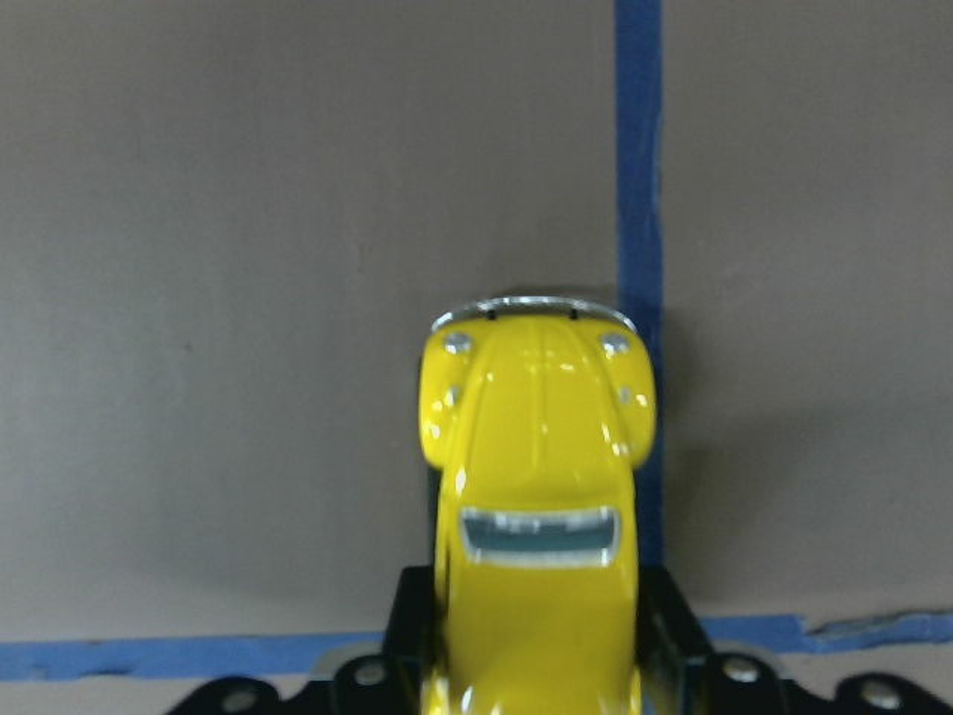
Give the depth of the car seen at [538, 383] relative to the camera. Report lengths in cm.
13.1

